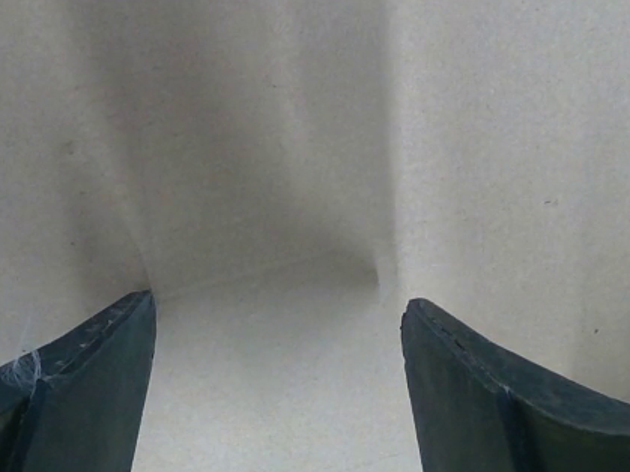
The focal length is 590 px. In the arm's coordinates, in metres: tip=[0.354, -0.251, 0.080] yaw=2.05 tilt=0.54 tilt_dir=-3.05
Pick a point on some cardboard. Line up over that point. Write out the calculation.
Cardboard: pixel (296, 101)
Spot straight below the gripper: (259, 270)
Error right in the picture ~ 0.008 m
Error up in the picture ~ 0.046 m
Picture right, in the arm's axes = (cos(yaw), sin(yaw)) = (cos(2.05), sin(2.05)) = (-0.461, 0.887)
Picture up, in the arm's axes = (-sin(yaw), cos(yaw)) = (-0.887, -0.461)
Move = error right * picture right + error up * picture up = 0.008 * (-0.461, 0.887) + 0.046 * (-0.887, -0.461) = (-0.044, -0.014) m
Target = tip + move = (0.354, -0.251) + (-0.044, -0.014) = (0.310, -0.265) m
Length of the move = sqrt((-0.044)**2 + (-0.014)**2) = 0.046 m
Already lined up (within 0.02 m)? 0.046 >= 0.02, so no
